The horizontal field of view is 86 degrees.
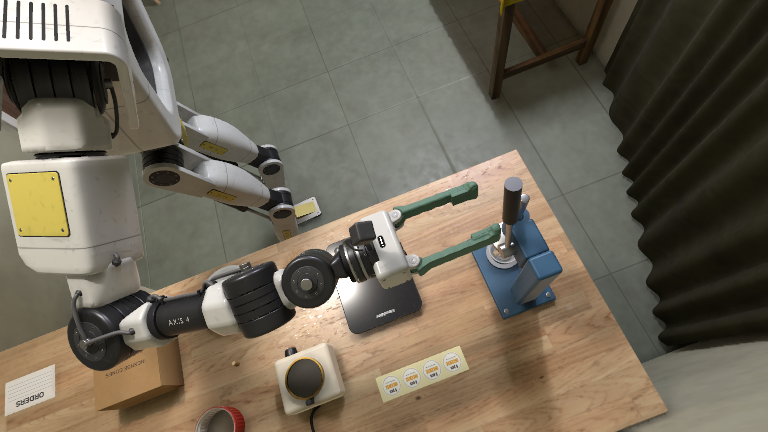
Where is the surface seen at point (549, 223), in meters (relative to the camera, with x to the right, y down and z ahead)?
(0.375, 0.017, 0.937)

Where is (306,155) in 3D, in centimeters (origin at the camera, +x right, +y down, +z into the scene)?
(-41.0, -32.0, 219.2)

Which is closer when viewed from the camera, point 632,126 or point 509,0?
point 509,0

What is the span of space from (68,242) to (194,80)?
2.22 metres

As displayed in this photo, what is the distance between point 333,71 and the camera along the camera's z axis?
93.53 inches

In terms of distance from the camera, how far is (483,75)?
2.21 metres

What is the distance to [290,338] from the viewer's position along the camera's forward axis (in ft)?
3.05

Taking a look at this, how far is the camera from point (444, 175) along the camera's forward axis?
2.03 m

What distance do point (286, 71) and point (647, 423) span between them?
2.33 meters

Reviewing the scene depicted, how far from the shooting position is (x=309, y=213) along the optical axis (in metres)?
2.03

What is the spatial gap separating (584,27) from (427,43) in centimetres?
82.0

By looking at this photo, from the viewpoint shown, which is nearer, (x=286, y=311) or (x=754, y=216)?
(x=286, y=311)

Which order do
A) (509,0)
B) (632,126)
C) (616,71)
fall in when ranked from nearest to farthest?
(509,0) → (632,126) → (616,71)

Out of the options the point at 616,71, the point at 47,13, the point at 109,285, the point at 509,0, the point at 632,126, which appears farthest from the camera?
the point at 616,71

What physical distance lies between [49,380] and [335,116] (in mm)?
1667

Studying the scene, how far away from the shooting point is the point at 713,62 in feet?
4.03

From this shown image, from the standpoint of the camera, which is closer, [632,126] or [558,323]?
[558,323]

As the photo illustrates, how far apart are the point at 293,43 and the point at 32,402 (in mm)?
2151

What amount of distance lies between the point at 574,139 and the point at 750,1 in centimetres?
90.7

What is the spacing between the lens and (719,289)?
1.24 meters

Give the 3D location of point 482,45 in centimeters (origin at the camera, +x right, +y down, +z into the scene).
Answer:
(54.3, -94.0, 228.4)

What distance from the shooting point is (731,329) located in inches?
47.36

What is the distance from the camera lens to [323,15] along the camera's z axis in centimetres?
255.2
